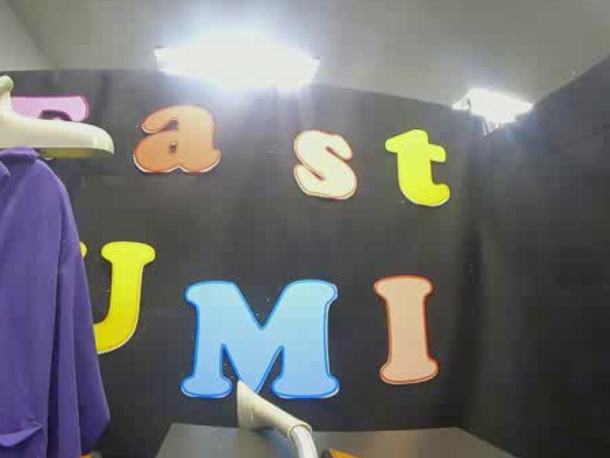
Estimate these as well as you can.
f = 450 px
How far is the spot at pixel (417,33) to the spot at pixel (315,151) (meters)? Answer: Around 2.199 m
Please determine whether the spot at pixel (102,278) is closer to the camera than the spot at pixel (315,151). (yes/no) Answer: Yes
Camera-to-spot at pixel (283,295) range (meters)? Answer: Around 1.035 m
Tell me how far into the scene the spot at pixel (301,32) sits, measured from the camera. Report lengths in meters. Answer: Around 2.844 m
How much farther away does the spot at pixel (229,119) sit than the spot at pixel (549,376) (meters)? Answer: Around 0.259 m
